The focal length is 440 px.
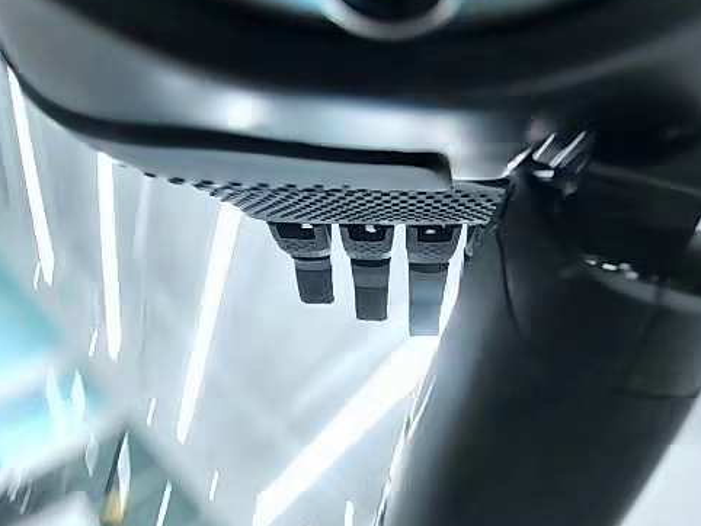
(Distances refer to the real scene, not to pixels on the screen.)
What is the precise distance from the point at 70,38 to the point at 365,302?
147mm

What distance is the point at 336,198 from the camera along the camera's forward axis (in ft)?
0.28

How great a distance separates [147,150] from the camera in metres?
0.07

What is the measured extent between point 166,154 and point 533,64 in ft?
0.18

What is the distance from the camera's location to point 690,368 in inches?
2.13

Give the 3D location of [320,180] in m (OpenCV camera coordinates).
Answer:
(-0.005, -0.013, 0.075)

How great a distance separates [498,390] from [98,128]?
68mm

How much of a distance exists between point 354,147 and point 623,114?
3.4 centimetres

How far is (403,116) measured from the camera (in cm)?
5.8

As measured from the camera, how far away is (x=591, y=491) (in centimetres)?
6.2

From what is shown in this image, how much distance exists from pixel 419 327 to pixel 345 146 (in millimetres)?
141

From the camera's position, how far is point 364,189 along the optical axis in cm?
7.9

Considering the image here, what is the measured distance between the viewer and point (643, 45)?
0.04 metres

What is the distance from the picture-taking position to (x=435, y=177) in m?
0.07

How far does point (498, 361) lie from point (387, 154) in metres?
0.03

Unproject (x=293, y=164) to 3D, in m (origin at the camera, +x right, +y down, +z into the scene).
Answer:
(-0.008, -0.015, 0.070)

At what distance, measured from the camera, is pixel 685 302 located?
50 mm

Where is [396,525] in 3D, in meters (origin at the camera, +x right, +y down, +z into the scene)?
(0.009, 0.053, 0.085)
